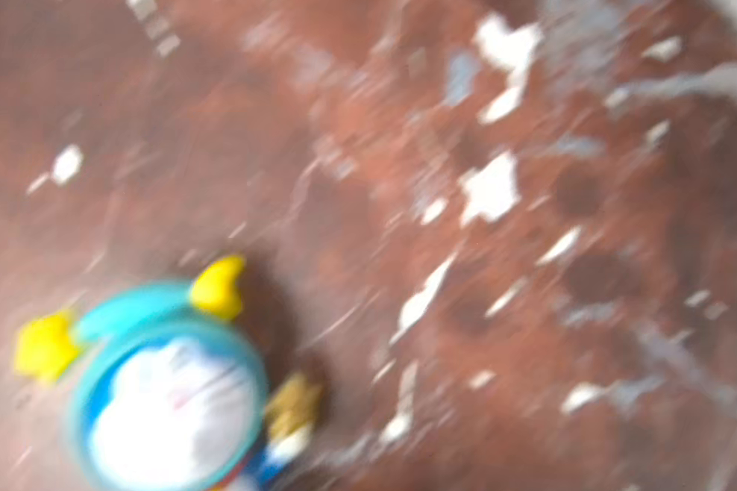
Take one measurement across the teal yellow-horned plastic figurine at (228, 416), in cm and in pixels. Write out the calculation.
Real size ≈ 3.9 cm
Edge pixels: (97, 479), (306, 380)
Size in pixels = √((306 − 97)² + (479 − 380)²) = 231 px
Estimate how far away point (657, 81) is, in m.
0.09
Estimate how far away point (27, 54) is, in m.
0.10
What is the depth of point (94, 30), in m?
0.10
